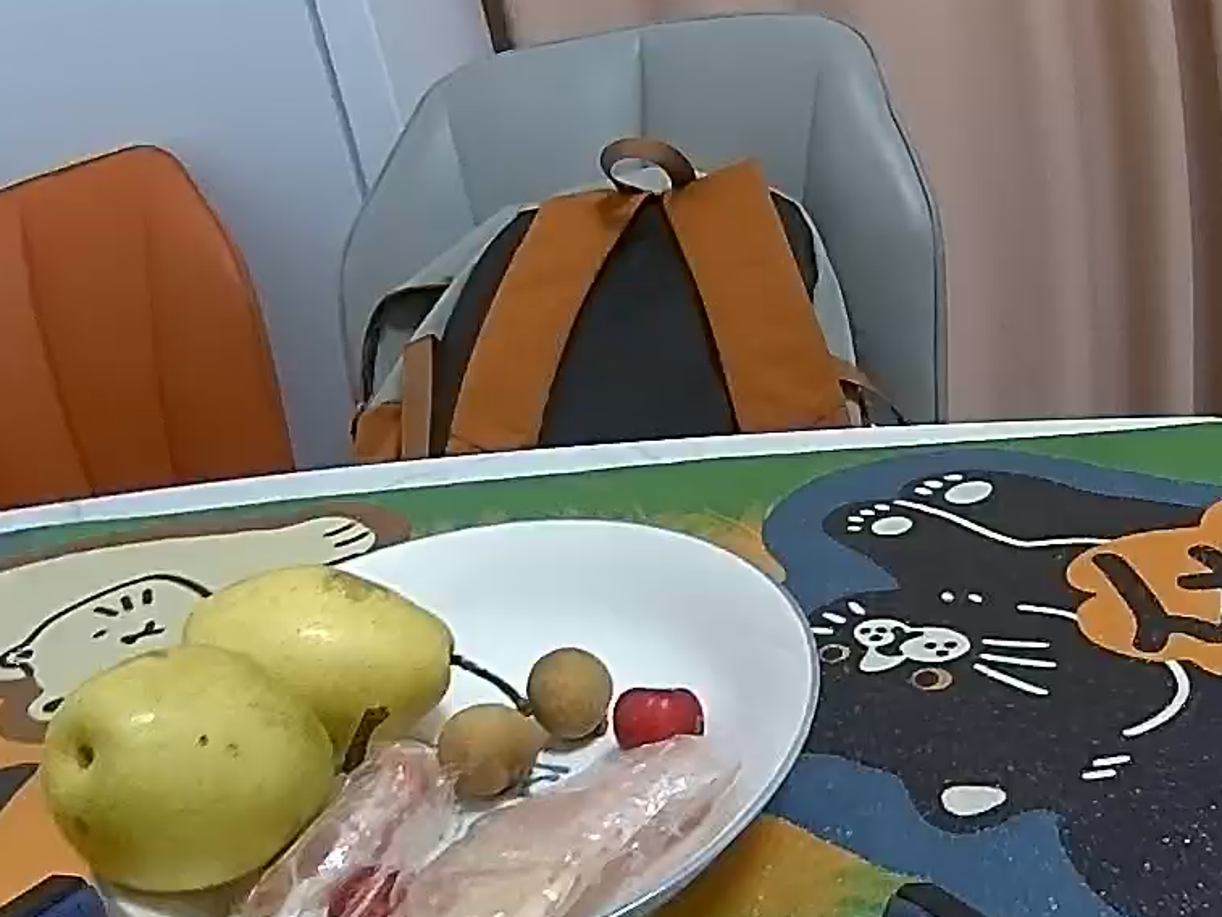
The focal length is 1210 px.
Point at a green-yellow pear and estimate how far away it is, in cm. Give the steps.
Location: (178, 769)
Edges: (131, 659), (239, 875)
Size in pixels = √((239 − 131)² + (875 − 659)²) = 241 px
Physical size ≈ 6.0 cm
Distance from the camera = focal length × physical size / size in pixels = 1210 × 6.0 / 241 = 30.1 cm
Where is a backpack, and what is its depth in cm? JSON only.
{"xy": [627, 309], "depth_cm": 78.5}
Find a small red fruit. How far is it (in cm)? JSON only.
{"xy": [654, 709], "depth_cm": 32.7}
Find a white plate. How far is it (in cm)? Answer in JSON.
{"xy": [672, 607], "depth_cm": 37.1}
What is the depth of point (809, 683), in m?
0.297
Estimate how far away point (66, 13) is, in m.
1.107
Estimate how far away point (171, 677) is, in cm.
29.1
